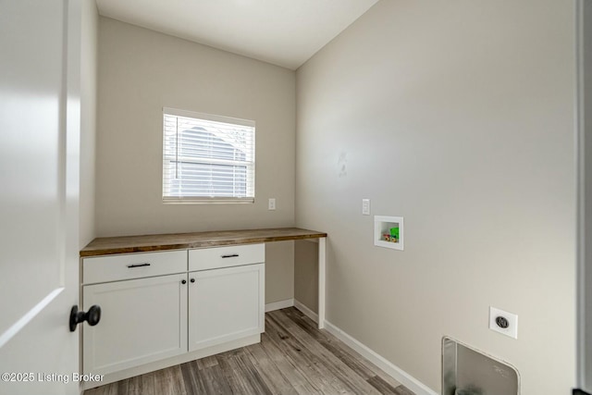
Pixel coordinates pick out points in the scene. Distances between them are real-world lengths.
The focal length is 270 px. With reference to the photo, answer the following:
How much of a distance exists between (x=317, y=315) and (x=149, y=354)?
1.51 m

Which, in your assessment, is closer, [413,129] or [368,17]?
[413,129]

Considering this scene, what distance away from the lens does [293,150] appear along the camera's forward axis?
3.25m

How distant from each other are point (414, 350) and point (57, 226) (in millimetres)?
2006

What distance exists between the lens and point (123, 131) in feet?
7.76

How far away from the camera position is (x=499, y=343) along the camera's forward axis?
54.3 inches

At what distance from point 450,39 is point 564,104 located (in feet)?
2.40

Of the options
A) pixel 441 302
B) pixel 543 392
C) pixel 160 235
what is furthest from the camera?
pixel 160 235

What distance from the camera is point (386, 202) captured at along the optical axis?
2021 mm

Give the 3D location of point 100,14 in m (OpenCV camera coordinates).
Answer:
(-1.63, -1.52, 2.27)

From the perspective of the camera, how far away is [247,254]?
2301 millimetres

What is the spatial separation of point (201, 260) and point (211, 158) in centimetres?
113

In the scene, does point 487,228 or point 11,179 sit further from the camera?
point 487,228

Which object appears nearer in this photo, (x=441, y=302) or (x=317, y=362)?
(x=441, y=302)

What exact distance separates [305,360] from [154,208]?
6.03 feet

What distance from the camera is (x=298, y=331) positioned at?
8.53 feet

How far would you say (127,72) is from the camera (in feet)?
7.80

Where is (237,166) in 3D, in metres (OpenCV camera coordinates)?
(-0.63, -0.34, 2.94)

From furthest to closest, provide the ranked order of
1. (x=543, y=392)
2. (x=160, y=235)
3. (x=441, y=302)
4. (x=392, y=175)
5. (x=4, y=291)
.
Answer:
(x=160, y=235) → (x=392, y=175) → (x=441, y=302) → (x=543, y=392) → (x=4, y=291)

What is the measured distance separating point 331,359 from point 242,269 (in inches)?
39.3

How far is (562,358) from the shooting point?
117cm

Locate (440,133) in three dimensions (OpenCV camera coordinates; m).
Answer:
(0.88, -0.39, 1.66)

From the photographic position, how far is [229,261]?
2.22m
